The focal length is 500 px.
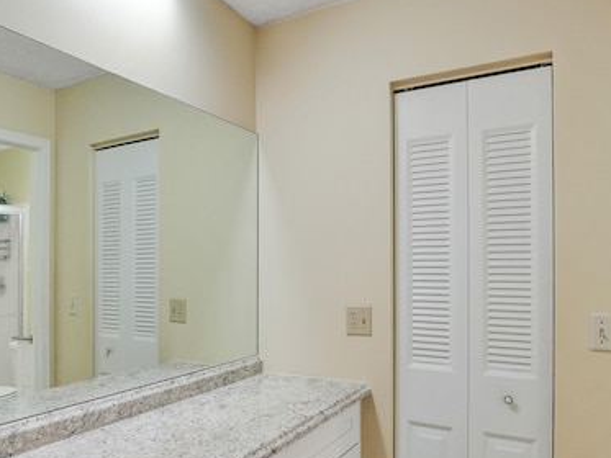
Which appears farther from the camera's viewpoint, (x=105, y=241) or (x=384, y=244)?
(x=384, y=244)

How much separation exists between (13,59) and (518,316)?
175 centimetres

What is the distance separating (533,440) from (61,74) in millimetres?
1911

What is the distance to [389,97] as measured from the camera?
205cm

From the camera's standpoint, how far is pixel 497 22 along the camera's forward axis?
6.22ft

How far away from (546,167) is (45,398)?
174 centimetres

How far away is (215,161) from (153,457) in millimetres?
1222

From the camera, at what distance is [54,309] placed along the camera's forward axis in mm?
1382

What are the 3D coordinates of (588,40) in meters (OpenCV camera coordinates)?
(0.89, -0.59, 1.76)

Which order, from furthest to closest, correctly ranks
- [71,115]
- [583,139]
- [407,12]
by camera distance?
[407,12] → [583,139] → [71,115]

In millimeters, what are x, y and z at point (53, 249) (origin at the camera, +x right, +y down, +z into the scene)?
(-735, 60, 1398)

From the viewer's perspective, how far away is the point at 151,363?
1.67 metres

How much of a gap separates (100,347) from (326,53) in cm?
148

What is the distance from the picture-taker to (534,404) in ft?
5.79

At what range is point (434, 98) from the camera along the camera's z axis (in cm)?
201

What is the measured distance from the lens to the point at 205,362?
190 centimetres

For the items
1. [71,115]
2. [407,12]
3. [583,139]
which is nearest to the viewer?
[71,115]

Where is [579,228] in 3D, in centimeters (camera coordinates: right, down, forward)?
(87, 1, 172)

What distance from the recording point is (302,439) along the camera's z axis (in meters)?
1.52

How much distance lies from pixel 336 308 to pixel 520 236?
2.36ft

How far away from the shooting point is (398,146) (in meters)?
2.06

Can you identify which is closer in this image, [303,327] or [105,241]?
[105,241]
